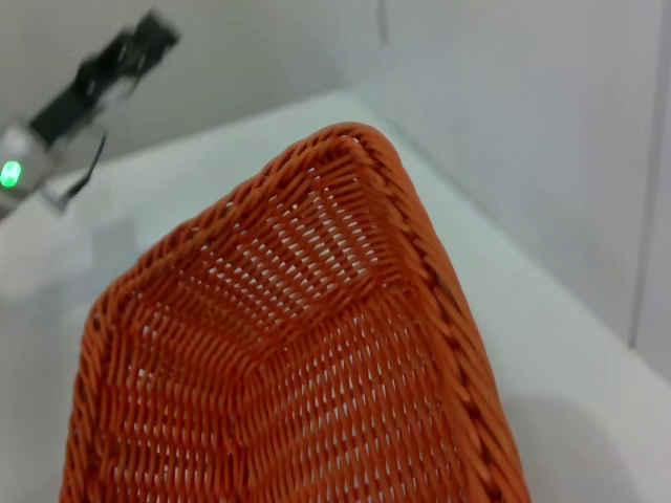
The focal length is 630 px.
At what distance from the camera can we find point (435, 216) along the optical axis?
0.633 m
